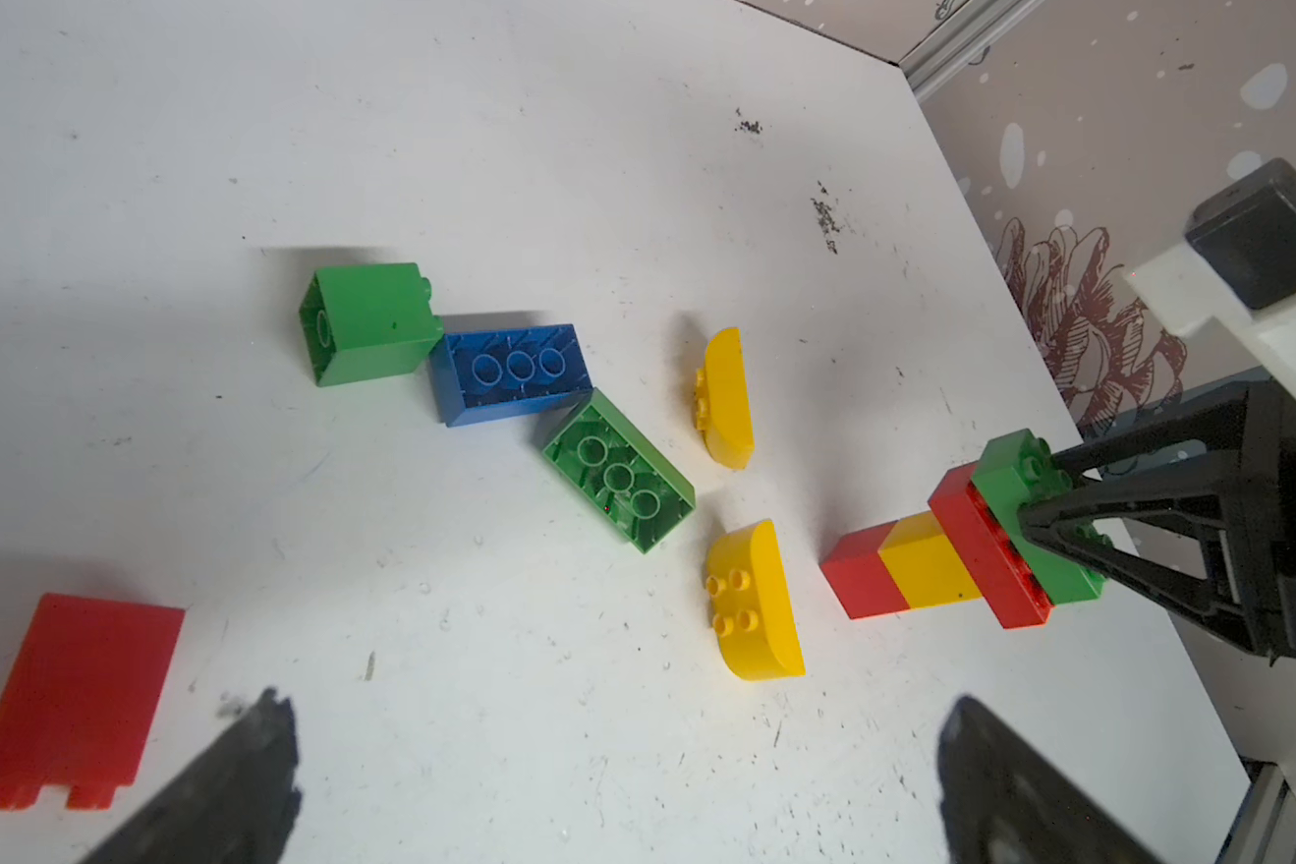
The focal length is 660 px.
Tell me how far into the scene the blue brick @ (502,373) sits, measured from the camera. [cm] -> around 27.9 centimetres
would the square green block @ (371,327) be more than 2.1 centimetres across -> yes
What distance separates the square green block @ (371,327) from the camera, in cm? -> around 23.9 centimetres
